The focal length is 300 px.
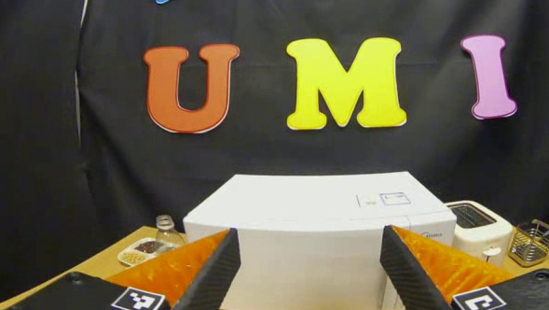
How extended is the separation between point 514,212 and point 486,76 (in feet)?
1.678

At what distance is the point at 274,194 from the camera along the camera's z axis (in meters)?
0.534

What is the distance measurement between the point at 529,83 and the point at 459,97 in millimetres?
286

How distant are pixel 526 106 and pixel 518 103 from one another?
33 millimetres

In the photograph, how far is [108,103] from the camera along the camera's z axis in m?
0.831

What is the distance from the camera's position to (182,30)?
0.807 meters

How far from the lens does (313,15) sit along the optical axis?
76.4 cm

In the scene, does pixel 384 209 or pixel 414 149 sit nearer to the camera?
pixel 384 209

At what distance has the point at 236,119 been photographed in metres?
0.826

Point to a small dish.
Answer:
[144,248]

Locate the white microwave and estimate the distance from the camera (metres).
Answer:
(320, 227), 0.387 metres

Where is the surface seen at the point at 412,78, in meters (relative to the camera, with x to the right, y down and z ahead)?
(0.385, -0.232, 0.742)

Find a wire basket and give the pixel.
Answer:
(529, 243)

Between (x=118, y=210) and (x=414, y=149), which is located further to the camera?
(x=118, y=210)

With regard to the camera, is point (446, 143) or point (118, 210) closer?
point (446, 143)

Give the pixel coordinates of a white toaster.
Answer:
[480,232]

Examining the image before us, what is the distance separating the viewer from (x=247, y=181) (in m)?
0.630

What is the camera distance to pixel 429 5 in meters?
0.691

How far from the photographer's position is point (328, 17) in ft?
2.487

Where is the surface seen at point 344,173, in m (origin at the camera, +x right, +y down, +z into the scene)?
(0.191, 0.061, 0.809)

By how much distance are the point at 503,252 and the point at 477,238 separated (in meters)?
0.072
